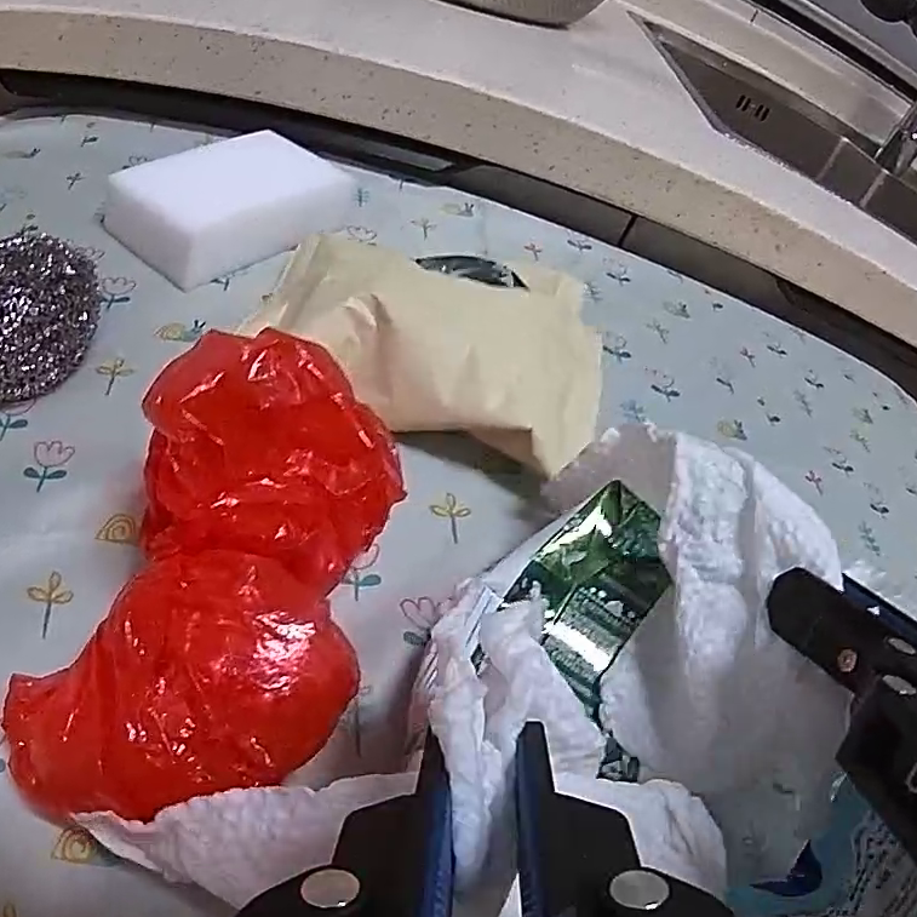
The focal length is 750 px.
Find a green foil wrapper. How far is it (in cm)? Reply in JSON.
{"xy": [592, 577], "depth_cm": 21.3}
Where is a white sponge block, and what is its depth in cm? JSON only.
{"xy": [229, 201], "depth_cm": 27.9}
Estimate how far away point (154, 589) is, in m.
0.152
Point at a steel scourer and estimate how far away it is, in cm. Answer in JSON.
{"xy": [5, 322], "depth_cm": 20.5}
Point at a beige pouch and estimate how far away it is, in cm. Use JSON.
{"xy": [471, 347], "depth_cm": 25.7}
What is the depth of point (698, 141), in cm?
41.9
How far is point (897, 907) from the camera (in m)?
0.138
